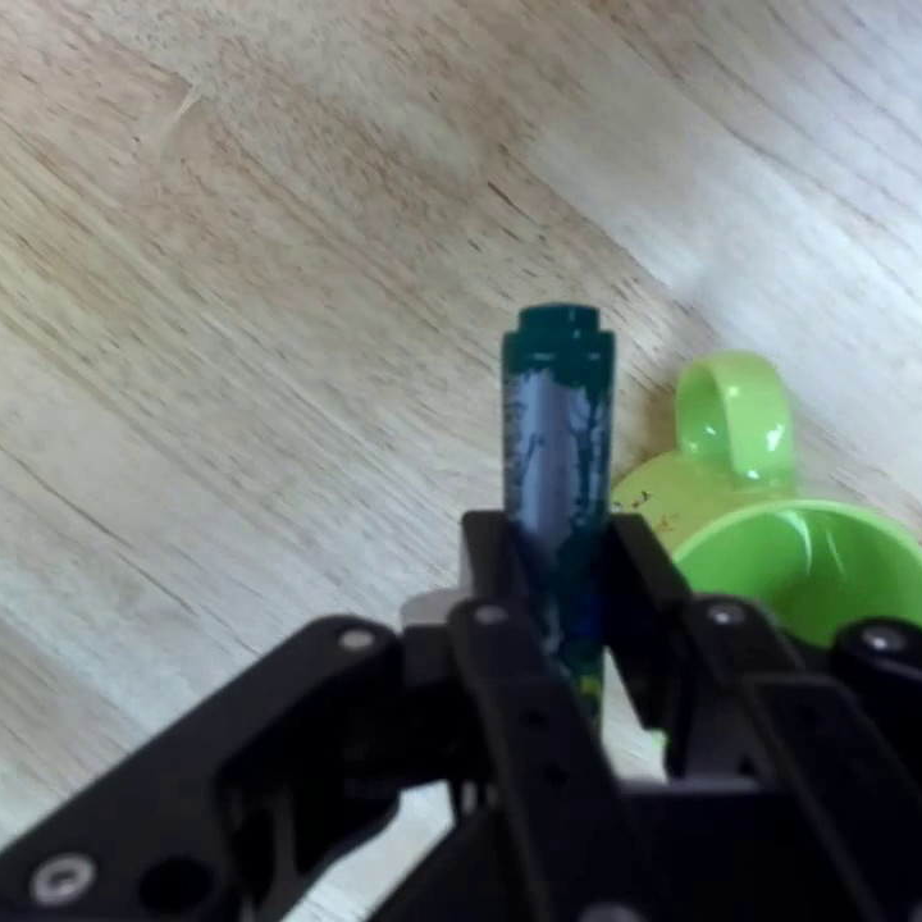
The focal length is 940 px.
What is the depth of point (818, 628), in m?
0.318
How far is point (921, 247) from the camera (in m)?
0.317
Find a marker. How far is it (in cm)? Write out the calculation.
Pixel: (560, 409)
Edge pixels: (505, 510), (608, 510)
Size in pixels = 608 − 505 = 103 px
True size ≈ 1.7 cm
Depth = focal length × true size ÷ size in pixels = 940 × 1.7 ÷ 103 = 15.5 cm
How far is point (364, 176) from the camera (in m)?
0.325
